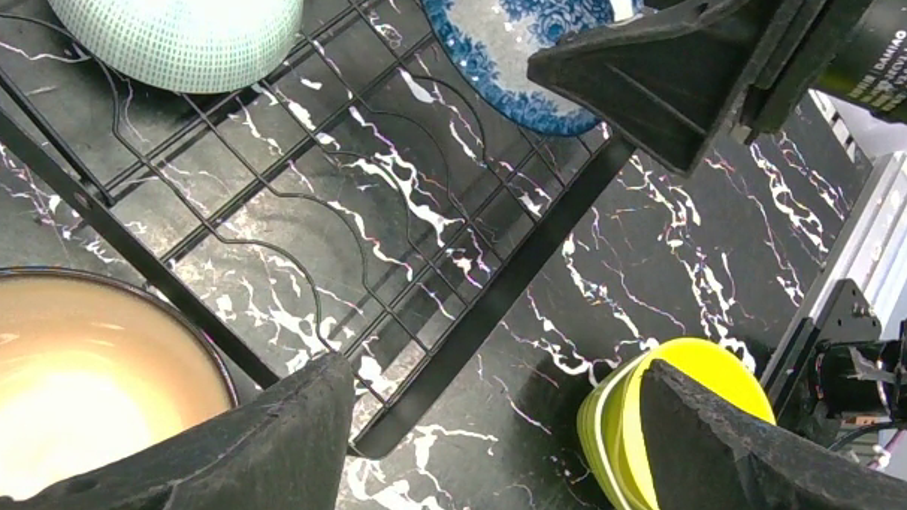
Does the TCP fall short of the beige bowl at [17, 389] after 2 cm along its heading?
=> yes
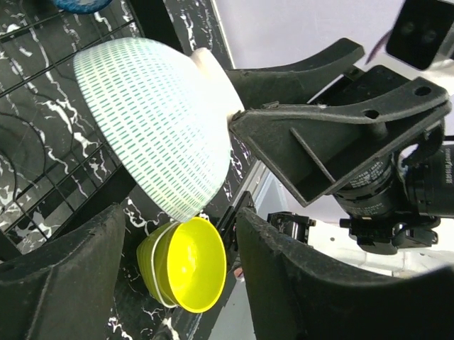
Does the TCP fall short of the yellow bowl at [186, 263] after 20 cm along its heading?
=> no
